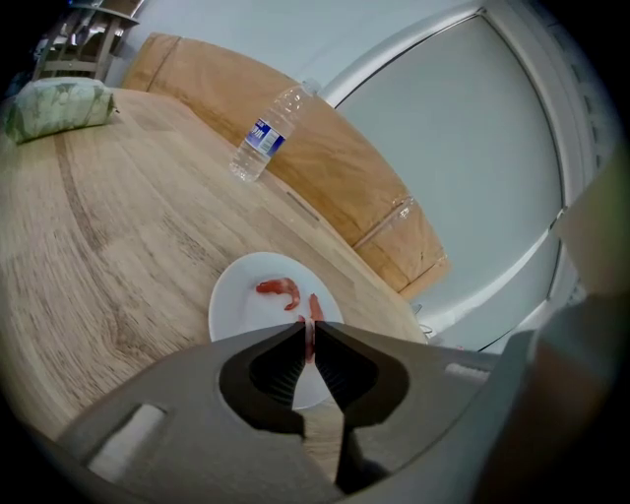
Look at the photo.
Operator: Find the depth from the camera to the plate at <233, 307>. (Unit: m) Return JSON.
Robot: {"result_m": 0.105}
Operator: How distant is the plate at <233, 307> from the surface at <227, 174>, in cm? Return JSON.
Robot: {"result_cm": 24.7}
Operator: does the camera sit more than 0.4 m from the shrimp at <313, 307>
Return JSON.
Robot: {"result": false}
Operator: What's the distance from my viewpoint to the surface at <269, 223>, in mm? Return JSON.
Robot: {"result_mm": 232}
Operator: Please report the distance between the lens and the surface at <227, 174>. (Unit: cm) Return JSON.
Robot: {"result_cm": 23.5}
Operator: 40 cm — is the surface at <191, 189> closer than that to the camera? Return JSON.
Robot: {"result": true}
